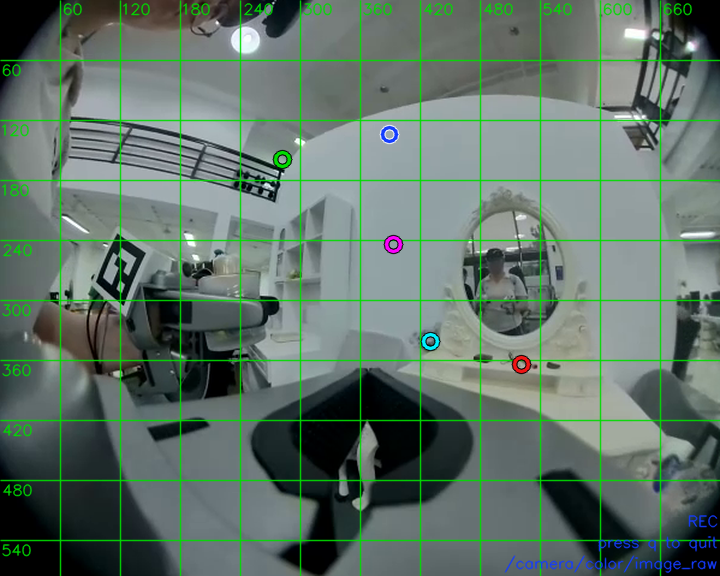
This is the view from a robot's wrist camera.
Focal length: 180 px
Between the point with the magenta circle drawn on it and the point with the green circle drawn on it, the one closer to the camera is the point with the magenta circle drawn on it.
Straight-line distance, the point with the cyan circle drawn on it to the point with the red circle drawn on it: 41.7 cm.
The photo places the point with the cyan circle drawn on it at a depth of 84.2 cm.
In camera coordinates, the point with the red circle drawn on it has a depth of 52.8 cm.
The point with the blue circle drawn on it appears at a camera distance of 119.7 cm.
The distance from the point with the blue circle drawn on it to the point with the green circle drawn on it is 365.0 cm.
